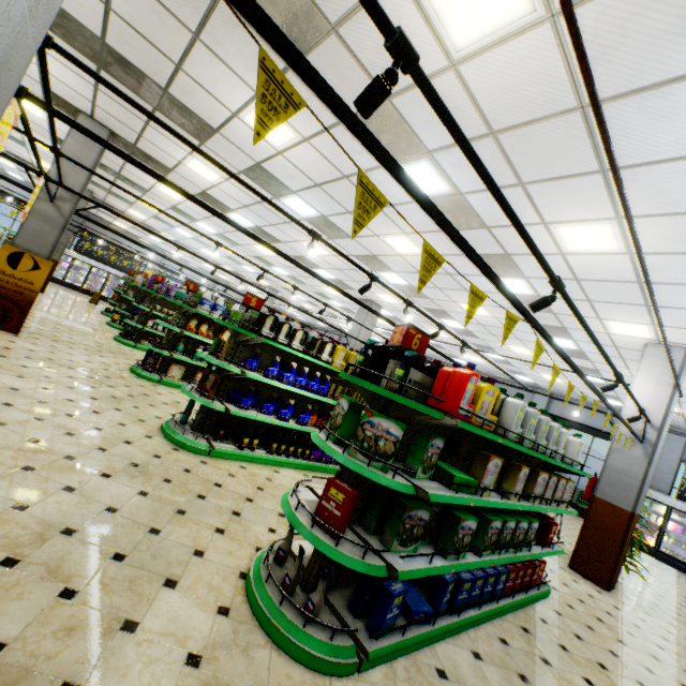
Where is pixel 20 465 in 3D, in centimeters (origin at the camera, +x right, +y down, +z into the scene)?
(-295, 112, 314)

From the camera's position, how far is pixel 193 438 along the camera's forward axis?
200 inches

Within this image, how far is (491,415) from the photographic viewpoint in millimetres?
3176

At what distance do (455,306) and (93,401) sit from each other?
899cm

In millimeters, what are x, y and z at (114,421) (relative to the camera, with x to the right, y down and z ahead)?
(-3273, 1127, 4906)

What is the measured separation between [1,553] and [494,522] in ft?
13.1

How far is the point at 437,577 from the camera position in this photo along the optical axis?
325 centimetres

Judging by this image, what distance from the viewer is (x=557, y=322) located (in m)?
8.28

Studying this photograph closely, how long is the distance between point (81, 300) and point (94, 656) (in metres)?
21.3

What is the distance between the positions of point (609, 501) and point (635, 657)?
313 centimetres

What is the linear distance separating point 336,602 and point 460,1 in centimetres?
497

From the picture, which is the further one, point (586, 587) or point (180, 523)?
point (586, 587)

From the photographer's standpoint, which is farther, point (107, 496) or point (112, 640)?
point (107, 496)

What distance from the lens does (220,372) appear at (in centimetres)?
551

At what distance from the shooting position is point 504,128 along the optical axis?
3.70 metres

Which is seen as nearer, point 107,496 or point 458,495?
point 458,495

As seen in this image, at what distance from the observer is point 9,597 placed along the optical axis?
1.97 meters

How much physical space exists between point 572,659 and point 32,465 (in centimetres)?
590

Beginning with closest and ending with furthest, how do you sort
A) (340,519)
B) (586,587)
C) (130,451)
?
(340,519), (130,451), (586,587)

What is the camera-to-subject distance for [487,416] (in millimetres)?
3158

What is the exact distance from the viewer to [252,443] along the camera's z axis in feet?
18.4

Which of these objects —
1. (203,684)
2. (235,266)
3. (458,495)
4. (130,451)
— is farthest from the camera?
(235,266)

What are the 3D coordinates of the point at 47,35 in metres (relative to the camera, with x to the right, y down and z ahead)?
(-2.18, -2.27, 2.53)
